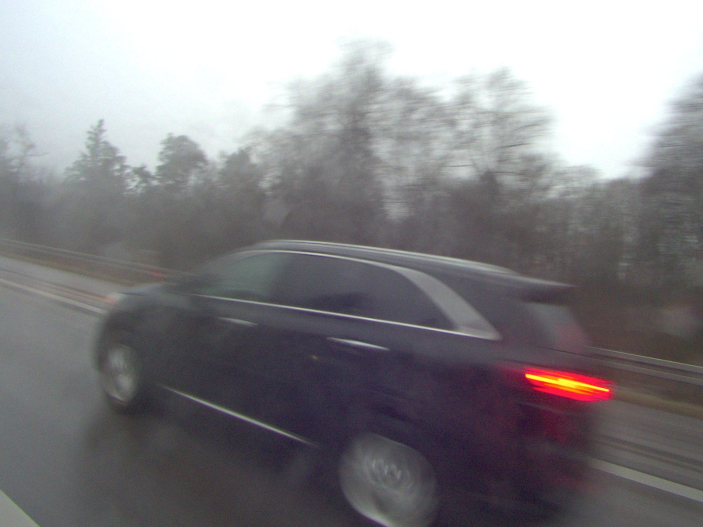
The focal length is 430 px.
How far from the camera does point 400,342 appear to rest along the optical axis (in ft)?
8.70

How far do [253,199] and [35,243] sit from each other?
2096 cm

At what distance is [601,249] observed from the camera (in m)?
2.25

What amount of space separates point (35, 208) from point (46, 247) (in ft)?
10.9

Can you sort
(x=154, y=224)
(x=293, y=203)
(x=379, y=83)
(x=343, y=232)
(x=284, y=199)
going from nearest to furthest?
(x=379, y=83) → (x=154, y=224) → (x=293, y=203) → (x=284, y=199) → (x=343, y=232)

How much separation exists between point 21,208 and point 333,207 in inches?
895

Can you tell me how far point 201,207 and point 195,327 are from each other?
18.7 metres

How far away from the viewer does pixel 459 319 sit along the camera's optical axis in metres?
3.47

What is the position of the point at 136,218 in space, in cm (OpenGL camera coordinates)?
(-1226, 250, -2583)

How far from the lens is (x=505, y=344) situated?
7.28 feet

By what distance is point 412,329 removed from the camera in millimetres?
2852

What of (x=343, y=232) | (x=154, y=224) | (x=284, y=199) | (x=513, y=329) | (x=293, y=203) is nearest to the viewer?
(x=513, y=329)

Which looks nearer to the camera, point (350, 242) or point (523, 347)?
point (523, 347)

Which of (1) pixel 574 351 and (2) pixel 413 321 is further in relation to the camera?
(2) pixel 413 321

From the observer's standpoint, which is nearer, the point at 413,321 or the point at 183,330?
the point at 413,321

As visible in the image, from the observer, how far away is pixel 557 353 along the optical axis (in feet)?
6.69

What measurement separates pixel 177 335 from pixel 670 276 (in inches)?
512

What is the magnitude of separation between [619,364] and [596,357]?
0.34 ft

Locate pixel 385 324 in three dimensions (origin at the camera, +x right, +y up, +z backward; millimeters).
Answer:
(209, -361, -2635)

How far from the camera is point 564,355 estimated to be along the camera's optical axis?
6.60 ft

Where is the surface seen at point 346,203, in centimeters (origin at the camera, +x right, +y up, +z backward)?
(-24, 291, -2213)

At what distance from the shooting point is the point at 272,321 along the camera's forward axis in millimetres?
2848

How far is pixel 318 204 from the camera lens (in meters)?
22.3
